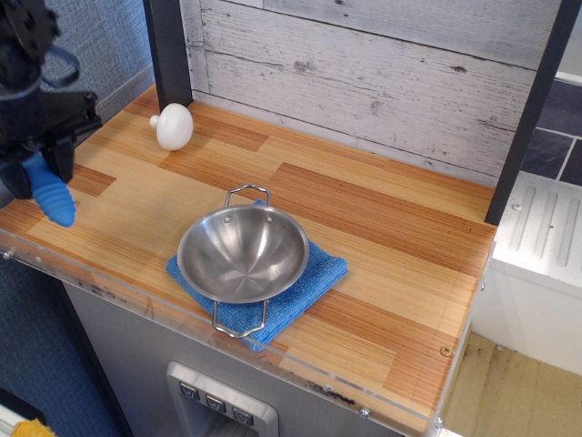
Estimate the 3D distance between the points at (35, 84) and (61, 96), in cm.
5.4
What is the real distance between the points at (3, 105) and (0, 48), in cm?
4.3
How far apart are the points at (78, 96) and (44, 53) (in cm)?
6.1
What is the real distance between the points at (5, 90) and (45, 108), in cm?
5.4
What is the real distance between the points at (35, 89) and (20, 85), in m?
0.010
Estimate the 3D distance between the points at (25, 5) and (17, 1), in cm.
0.9
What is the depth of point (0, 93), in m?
0.310
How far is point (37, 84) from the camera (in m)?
0.322
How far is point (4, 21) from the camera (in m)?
0.294
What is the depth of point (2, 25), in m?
0.292
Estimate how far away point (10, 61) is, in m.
0.299
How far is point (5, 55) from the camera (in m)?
0.295
